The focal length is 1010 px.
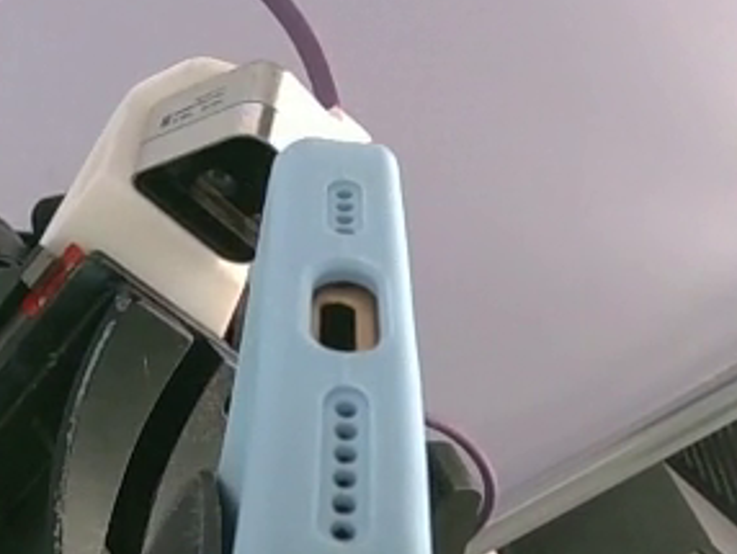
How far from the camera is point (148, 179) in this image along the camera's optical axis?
0.796 feet

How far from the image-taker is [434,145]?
2.745ft

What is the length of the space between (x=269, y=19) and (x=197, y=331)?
0.553m

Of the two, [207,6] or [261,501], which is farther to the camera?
[207,6]

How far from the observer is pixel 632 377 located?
0.965m

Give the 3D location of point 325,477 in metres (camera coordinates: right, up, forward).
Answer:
(-0.003, -0.016, 0.077)

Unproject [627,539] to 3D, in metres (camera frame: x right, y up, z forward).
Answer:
(0.275, -0.280, 1.068)

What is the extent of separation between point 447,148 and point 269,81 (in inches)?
24.12

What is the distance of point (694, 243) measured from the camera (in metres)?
0.936

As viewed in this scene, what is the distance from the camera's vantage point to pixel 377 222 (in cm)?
11.0

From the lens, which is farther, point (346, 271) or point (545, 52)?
point (545, 52)

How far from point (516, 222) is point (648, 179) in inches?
4.88

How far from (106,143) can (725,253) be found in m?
0.804

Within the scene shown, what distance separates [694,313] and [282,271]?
3.007 feet

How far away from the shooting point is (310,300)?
0.096 m

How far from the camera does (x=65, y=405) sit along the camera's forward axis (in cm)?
23.0

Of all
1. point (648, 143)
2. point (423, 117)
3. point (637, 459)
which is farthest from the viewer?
point (637, 459)

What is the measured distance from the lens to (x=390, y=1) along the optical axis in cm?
78.9

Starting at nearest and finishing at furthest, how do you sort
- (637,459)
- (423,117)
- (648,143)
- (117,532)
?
1. (117,532)
2. (423,117)
3. (648,143)
4. (637,459)

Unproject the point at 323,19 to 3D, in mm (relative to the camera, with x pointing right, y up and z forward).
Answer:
(-35, 192, 779)

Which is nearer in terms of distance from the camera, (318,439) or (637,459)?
(318,439)

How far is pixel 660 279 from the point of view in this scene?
0.938 m

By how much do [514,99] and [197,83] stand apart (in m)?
0.624
